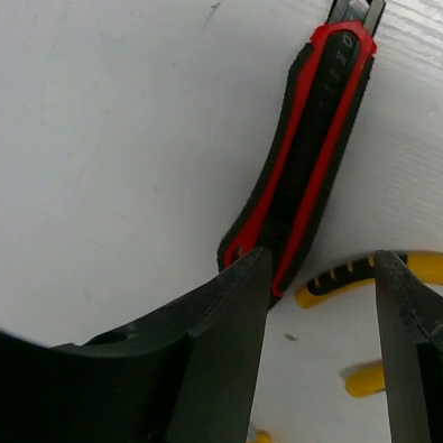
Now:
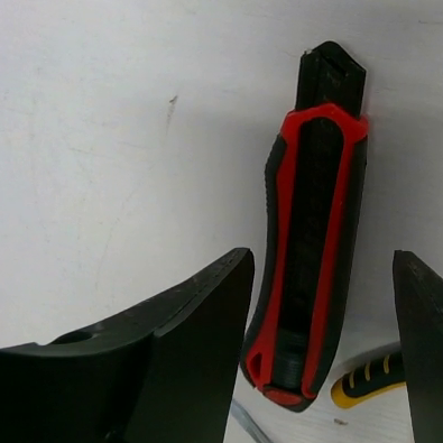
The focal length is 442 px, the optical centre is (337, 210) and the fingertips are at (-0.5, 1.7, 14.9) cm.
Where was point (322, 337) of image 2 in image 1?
[300, 238]
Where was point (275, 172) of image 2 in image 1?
[297, 72]
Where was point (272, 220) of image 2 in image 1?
[285, 114]
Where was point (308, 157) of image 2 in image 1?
[327, 64]
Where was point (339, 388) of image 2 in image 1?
[304, 286]
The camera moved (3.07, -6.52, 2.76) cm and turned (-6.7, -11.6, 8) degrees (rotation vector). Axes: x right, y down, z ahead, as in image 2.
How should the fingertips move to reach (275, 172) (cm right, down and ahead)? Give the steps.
In image 1: (297, 72)
Lens distortion: small
With the camera's turn undone = (297, 72) rotated by (6.7, 11.6, -8) degrees = (363, 14)
Shift in y = 14 - 172 = -158 px
Pixels from centre = 14 - 210 = -196 px
Depth = (focal length * move down - pixels from centre * move ahead) / shift = (442 * (-6.52) - (-196) * 2.76) / (-158) = (-2881.84 - (-540.96)) / (-158) = -2340.88 / (-158) = 14.8 cm
Right of the camera = (x - centre x) * depth / focal length = (275 - 337) * 14.8 / 442 = -2.1 cm
Down from the camera = (y - centre y) * depth / focal length = (172 - 210) * 14.8 / 442 = -1.3 cm
From the fingertips = (right, down, depth) - fingertips = (-2.1, -1.3, 14.8) - (-0.5, 1.7, 14.9) = (-1.6, -3.0, -0.1) cm
Between the fingers? no
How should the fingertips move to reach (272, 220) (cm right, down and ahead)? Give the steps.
In image 1: (285, 114)
Lens distortion: small
With the camera's turn undone = (285, 114) rotated by (6.7, 11.6, -8) degrees = (357, 61)
Shift in y = 61 - 220 = -159 px
Pixels from centre = 61 - 210 = -149 px
Depth = (focal length * move down - pixels from centre * move ahead) / shift = (442 * (-6.52) - (-149) * 2.76) / (-159) = (-2881.84 - (-411.24)) / (-159) = -2470.6 / (-159) = 15.5 cm
Right of the camera = (x - centre x) * depth / focal length = (272 - 337) * 15.5 / 442 = -2.3 cm
Down from the camera = (y - centre y) * depth / focal length = (220 - 210) * 15.5 / 442 = 0.4 cm
From the fingertips = (right, down, depth) - fingertips = (-2.3, 0.4, 15.5) - (-0.5, 1.7, 14.9) = (-1.8, -1.3, 0.6) cm
Between the fingers? maybe
